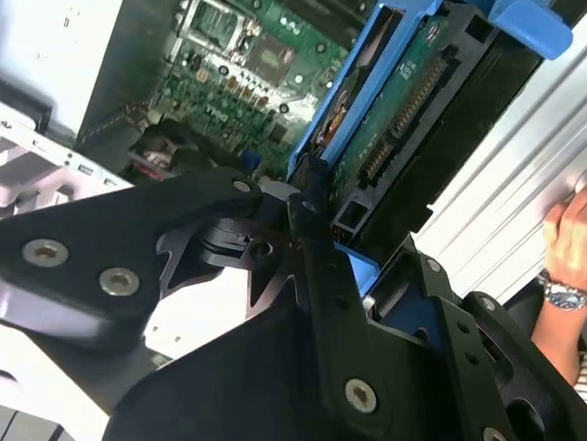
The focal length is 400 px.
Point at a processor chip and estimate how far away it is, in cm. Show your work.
Position in the image: (270, 58)
Endpoints: (253, 48), (287, 70)
Apparent span = √((287 - 253)² + (70 - 48)²) = 40 px
Real span ≈ 4.1 cm
Distance = focal length × real span / apparent span = 400 × 4.1 / 40 = 41.0 cm
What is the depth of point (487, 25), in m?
0.103
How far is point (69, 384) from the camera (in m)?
0.062
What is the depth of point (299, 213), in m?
0.114
